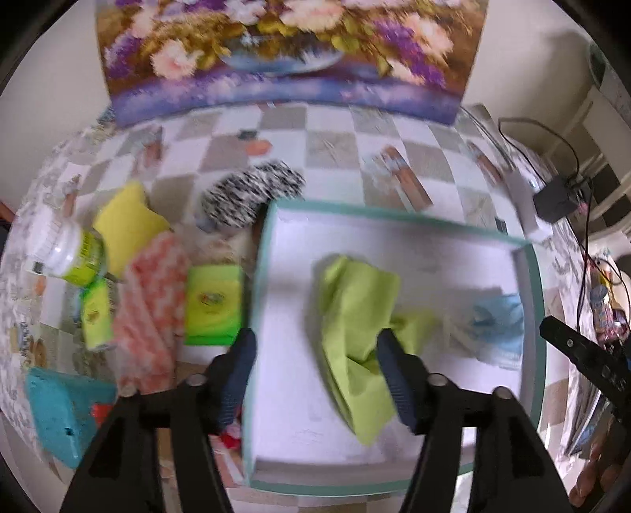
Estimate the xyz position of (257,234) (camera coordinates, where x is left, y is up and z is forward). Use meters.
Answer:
(0.052, 0.034, 0.216)

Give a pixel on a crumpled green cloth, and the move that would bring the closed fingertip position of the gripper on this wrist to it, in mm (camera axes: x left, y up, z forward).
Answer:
(355, 315), offset (-29, 3, 40)

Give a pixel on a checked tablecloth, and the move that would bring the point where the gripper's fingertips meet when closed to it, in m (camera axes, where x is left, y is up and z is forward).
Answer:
(335,150), offset (-0.024, 0.174, 0.123)

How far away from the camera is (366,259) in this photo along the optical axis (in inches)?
8.22

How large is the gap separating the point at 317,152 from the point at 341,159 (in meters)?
0.028

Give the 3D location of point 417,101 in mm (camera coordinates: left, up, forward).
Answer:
(-157, 257, 275)

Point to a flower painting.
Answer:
(276,51)

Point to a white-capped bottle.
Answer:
(67, 252)

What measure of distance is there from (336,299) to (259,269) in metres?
0.060

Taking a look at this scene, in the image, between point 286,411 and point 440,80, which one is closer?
point 286,411

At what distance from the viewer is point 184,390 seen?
6.6 cm

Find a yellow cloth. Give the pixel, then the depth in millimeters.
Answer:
(126, 225), 182 millimeters

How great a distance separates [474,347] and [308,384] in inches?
5.61

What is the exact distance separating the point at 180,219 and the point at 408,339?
0.782ft

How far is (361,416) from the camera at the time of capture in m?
0.153

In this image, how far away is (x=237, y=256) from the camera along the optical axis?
0.209 m

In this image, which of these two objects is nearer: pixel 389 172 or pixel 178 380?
pixel 178 380

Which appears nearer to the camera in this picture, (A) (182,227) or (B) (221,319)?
(B) (221,319)

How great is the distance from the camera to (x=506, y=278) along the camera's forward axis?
0.212m

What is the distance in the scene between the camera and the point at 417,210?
0.233 meters

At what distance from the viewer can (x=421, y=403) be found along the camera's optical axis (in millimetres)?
65

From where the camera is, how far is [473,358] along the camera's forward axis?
7.23 inches

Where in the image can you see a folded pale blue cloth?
(501, 327)
